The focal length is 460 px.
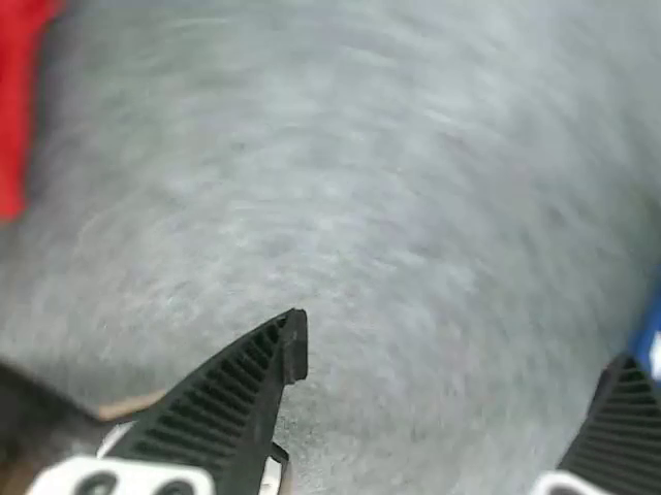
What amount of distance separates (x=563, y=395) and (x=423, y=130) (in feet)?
0.578

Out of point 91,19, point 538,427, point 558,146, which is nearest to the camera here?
point 91,19

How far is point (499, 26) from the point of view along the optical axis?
21.0cm

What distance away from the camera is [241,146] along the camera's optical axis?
0.724ft

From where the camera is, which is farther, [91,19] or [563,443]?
[563,443]

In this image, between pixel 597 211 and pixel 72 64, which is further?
pixel 597 211

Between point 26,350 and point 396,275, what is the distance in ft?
0.658

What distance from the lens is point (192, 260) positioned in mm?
237

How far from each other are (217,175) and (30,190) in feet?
0.291

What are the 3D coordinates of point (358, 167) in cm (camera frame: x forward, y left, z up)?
(22.6, -0.9, 3.9)

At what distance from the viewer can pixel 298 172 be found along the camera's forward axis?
0.226 meters

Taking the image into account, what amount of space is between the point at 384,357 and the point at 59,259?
176mm

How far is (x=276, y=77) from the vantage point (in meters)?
0.212

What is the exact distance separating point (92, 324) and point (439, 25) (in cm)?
22.7

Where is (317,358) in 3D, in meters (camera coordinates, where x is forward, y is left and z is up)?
(0.258, 0.012, -0.061)

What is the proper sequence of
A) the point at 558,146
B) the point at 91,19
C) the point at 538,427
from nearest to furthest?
the point at 91,19
the point at 558,146
the point at 538,427

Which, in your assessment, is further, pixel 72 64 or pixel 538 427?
pixel 538 427

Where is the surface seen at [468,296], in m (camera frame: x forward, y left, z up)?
(0.250, -0.069, -0.026)

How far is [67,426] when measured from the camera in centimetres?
26.2

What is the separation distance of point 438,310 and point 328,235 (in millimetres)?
73

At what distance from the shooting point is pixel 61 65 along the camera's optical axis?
20.6 centimetres

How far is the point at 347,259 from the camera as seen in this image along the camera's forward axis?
0.791 feet

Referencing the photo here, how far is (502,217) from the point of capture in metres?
0.238
